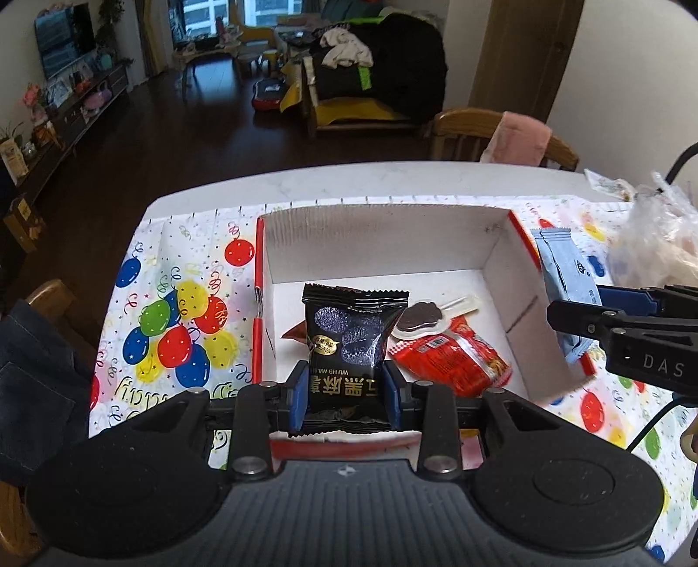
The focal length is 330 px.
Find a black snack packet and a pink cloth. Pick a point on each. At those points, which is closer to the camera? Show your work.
Black snack packet: pixel (350, 323), depth ≈ 15.3 cm
Pink cloth: pixel (519, 140), depth ≈ 72.9 cm
Compare the depths: 15.3 < 72.9
Answer: black snack packet
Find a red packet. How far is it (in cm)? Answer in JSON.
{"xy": [454, 357], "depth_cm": 30.8}
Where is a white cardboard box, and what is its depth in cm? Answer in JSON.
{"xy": [439, 253], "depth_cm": 38.3}
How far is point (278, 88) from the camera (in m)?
2.277
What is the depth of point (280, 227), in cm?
32.1
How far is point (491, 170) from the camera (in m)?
0.573
